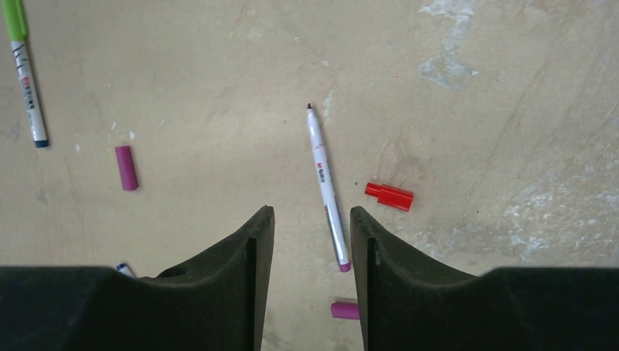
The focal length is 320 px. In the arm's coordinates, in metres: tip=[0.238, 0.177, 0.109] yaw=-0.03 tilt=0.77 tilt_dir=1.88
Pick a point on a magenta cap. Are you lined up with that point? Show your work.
Magenta cap: at (125, 167)
Going straight down, the gripper lands at: (352, 179)
Gap right in the picture ≈ -0.209 m
Gap up in the picture ≈ 0.003 m
Picture right, in the arm's axes = (cos(yaw), sin(yaw)) = (cos(-0.03), sin(-0.03)) = (1.000, -0.030)
Picture up, in the arm's axes = (-sin(yaw), cos(yaw)) = (0.030, 1.000)
Move = gap right × picture right + gap up × picture up = -0.209 × (1.000, -0.030) + 0.003 × (0.030, 1.000) = (-0.209, 0.009) m
New position = tip + move = (0.238, 0.177) + (-0.209, 0.009) = (0.029, 0.186) m
Distance to move = √((-0.209)² + 0.009²) = 0.209 m
Lined up (within 0.02 m)? 0.209 ≥ 0.02, so no
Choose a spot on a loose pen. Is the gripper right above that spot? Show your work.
Loose pen: at (326, 192)
Going straight down, the gripper lands at: (352, 179)
Gap right in the picture ≈ -0.019 m
Gap up in the picture ≈ -0.011 m
Picture right, in the arm's axes = (cos(yaw), sin(yaw)) = (cos(-0.03), sin(-0.03)) = (1.000, -0.030)
Picture up, in the arm's axes = (-sin(yaw), cos(yaw)) = (0.030, 1.000)
Move = gap right × picture right + gap up × picture up = -0.019 × (1.000, -0.030) + (-0.011) × (0.030, 1.000) = (-0.019, -0.010) m
New position = tip + move = (0.238, 0.177) + (-0.019, -0.010) = (0.219, 0.167) m
Distance to move = √((-0.019)² + (-0.010)²) = 0.021 m
Lined up (within 0.02 m)? 0.021 ≥ 0.02, so no
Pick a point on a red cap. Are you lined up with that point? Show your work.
Red cap: at (388, 197)
Going straight down, the gripper lands at: (352, 179)
Gap right in the picture ≈ 0.027 m
Gap up in the picture ≈ -0.010 m
Picture right, in the arm's axes = (cos(yaw), sin(yaw)) = (cos(-0.03), sin(-0.03)) = (1.000, -0.030)
Picture up, in the arm's axes = (-sin(yaw), cos(yaw)) = (0.030, 1.000)
Move = gap right × picture right + gap up × picture up = 0.027 × (1.000, -0.030) + (-0.010) × (0.030, 1.000) = (0.027, -0.011) m
New position = tip + move = (0.238, 0.177) + (0.027, -0.011) = (0.265, 0.166) m
Distance to move = √(0.027² + (-0.011)²) = 0.029 m
Lined up (within 0.02 m)? 0.029 ≥ 0.02, so no
